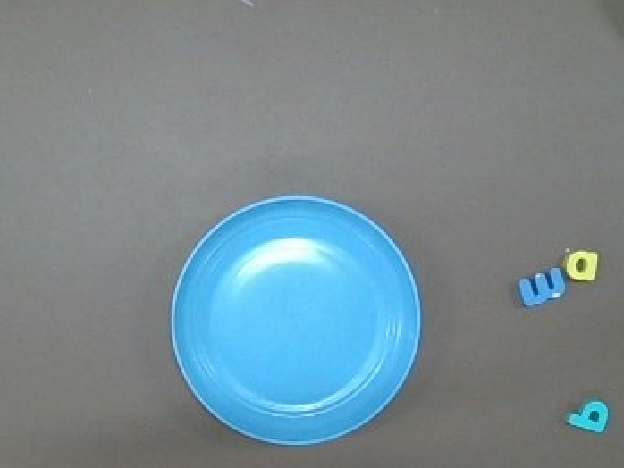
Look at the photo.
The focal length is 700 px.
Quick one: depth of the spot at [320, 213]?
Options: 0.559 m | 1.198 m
0.559 m
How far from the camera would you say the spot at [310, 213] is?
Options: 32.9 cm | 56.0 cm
56.0 cm
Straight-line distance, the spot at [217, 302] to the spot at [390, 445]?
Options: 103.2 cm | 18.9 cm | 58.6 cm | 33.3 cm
18.9 cm
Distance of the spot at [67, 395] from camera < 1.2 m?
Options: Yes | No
Yes
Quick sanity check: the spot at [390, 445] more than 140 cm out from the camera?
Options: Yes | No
No
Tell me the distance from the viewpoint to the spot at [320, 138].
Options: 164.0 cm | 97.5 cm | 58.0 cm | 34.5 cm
58.0 cm
